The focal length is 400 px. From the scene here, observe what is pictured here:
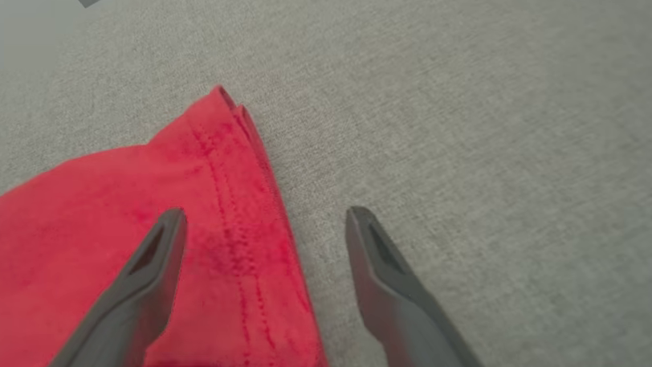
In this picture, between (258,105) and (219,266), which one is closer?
(219,266)

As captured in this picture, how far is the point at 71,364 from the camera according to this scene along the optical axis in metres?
0.057

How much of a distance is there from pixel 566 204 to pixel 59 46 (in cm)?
30.2

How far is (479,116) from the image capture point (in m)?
0.135

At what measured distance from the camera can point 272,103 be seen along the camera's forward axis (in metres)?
0.154

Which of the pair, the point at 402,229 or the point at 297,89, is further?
the point at 297,89

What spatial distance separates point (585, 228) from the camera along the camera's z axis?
110 millimetres

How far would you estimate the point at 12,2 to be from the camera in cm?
50.7

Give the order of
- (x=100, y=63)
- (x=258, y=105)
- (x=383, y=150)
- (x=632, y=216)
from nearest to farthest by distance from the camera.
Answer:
(x=632, y=216) → (x=383, y=150) → (x=258, y=105) → (x=100, y=63)

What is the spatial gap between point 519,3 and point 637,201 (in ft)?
0.293

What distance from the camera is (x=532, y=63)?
0.143 m

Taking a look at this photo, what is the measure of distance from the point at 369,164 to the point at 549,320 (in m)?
0.062

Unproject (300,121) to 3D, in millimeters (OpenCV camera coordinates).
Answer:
(-9, -23, 146)

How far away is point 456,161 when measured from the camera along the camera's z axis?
12.6 cm

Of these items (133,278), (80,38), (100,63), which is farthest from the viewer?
(80,38)

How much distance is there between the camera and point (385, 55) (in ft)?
0.521

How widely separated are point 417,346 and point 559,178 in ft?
0.242

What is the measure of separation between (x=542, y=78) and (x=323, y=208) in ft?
0.270

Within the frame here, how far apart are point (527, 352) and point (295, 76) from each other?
0.119 metres

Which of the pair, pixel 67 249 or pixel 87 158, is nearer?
pixel 67 249

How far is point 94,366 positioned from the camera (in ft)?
0.189

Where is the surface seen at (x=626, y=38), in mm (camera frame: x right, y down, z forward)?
(97, -47, 143)

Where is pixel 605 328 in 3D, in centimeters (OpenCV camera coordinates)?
(6.1, 3.2, 9.6)
